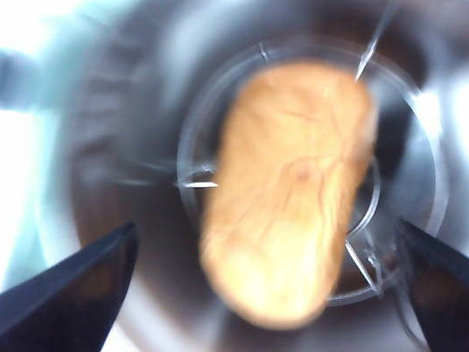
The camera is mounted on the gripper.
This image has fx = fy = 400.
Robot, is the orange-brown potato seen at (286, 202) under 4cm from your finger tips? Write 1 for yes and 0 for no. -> 1
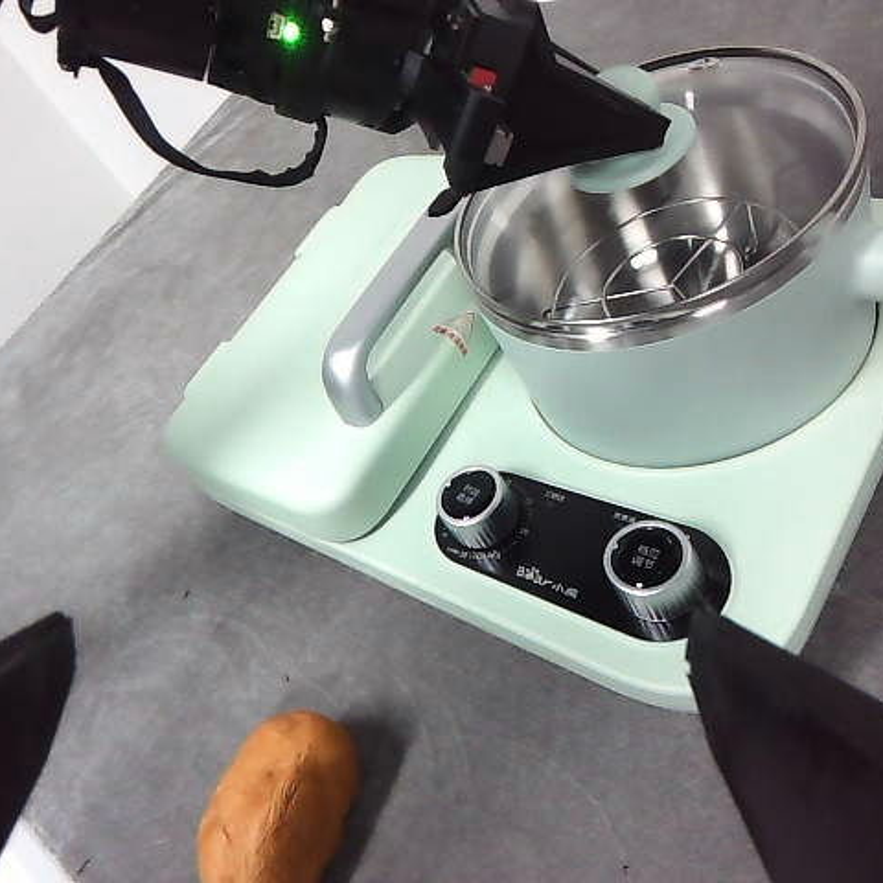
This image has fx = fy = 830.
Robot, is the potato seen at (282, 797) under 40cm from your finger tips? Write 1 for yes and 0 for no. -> 1
